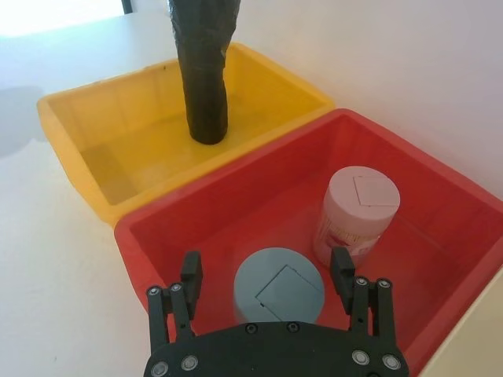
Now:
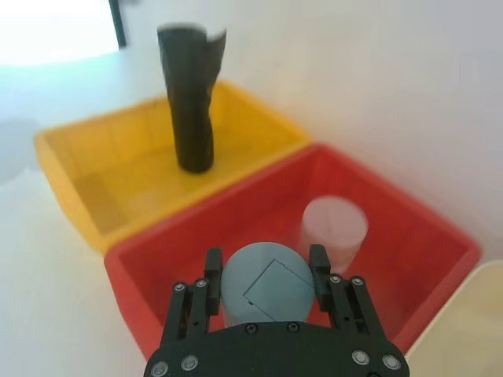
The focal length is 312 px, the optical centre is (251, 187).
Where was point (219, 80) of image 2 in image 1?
[234, 41]
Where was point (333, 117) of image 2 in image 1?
[357, 81]
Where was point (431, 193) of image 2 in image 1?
[464, 164]
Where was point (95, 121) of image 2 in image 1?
[101, 85]
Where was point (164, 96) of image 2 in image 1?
[174, 58]
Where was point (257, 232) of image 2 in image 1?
[274, 204]
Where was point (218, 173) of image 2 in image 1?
[232, 143]
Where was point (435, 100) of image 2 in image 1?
[478, 57]
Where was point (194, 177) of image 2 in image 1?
[207, 147]
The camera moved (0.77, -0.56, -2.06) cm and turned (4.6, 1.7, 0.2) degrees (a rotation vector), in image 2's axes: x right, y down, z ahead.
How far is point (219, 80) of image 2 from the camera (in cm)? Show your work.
Match in image 1: (234, 41)
Lens distortion: small
With the camera's turn undone = (234, 41) rotated by (-4.6, -1.7, -0.2) degrees = (225, 70)
Parallax in y = 70 − 80 = -10 px
Pixels from centre = 70 − 187 = -117 px
Depth = (focal length × move down − pixels from centre × move ahead) / parallax = (312 × (-0.56) − (-117) × (-2.06)) / (-10) = (-174.72 − 241.02) / (-10) = -415.74 / (-10) = 41.6 cm
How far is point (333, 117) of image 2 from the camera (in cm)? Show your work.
Match in image 1: (357, 81)
Lens distortion: small
With the camera's turn undone = (357, 81) rotated by (-4.6, -1.7, -0.2) degrees = (344, 109)
Parallax in x = 344 − 333 = 11 px
Pixels from centre = 344 − 251 = 93 px
Depth = (focal length × move right − pixels from centre × move ahead) / parallax = (312 × 0.77 − 93 × (-2.06)) / 11 = (240.24 − (-191.58)) / 11 = 431.82 / 11 = 39.3 cm
